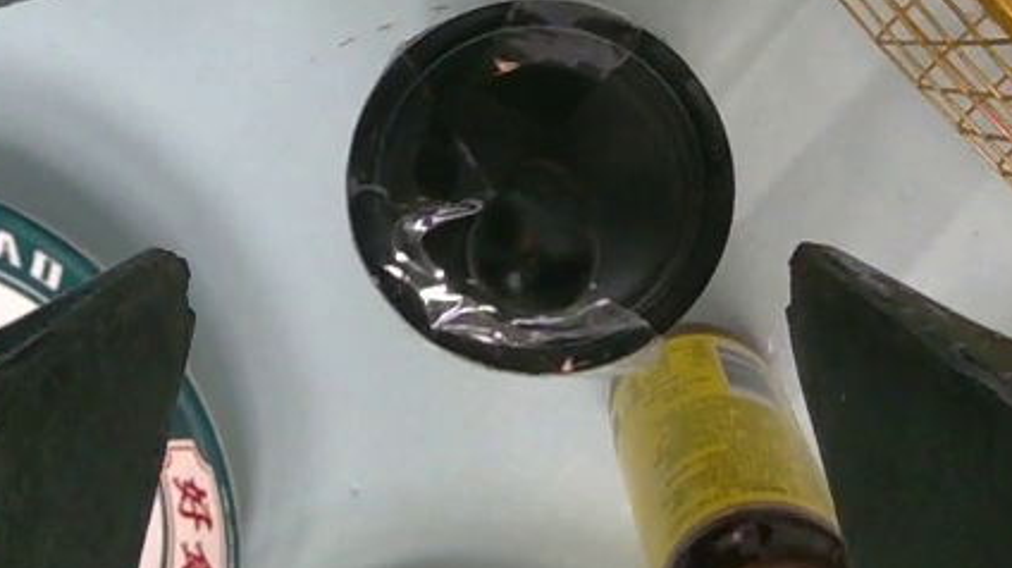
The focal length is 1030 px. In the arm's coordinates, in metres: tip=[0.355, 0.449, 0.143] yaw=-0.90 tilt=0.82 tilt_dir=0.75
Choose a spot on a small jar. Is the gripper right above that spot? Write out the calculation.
Small jar: pixel (538, 177)
Where the gripper would land: (491, 254)
Gap right in the image ≈ 0.007 m
Gap up in the image ≈ 0.012 m
Image right, in the arm's axes = (cos(yaw), sin(yaw)) = (cos(-0.90), sin(-0.90)) = (0.622, -0.783)
Image up, in the arm's axes = (-sin(yaw), cos(yaw)) = (0.783, 0.622)
Move = gap right · image right + gap up · image up = 0.007 · (0.622, -0.783) + 0.012 · (0.783, 0.622) = (0.014, 0.002) m
Target = tip + move = (0.355, 0.449) + (0.014, 0.002) = (0.369, 0.451) m
Length of the move = √(0.014² + 0.002²) = 0.014 m
Lined up (within 0.02 m)? 0.014 < 0.02, so yes
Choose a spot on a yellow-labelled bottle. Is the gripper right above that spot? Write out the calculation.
Yellow-labelled bottle: pixel (712, 478)
Where the gripper would land: (491, 254)
Gap right in the image ≈ 0.038 m
Gap up in the image ≈ -0.047 m
Image right, in the arm's axes = (cos(yaw), sin(yaw)) = (cos(-0.90), sin(-0.90)) = (0.622, -0.783)
Image up, in the arm's axes = (-sin(yaw), cos(yaw)) = (0.783, 0.622)
Move = gap right · image right + gap up · image up = 0.038 · (0.622, -0.783) + (-0.047) · (0.783, 0.622) = (-0.013, -0.059) m
Target = tip + move = (0.355, 0.449) + (-0.013, -0.059) = (0.342, 0.390) m
Length of the move = √((-0.013)² + (-0.059)²) = 0.060 m
Lined up (within 0.02 m)? 0.060 ≥ 0.02, so no
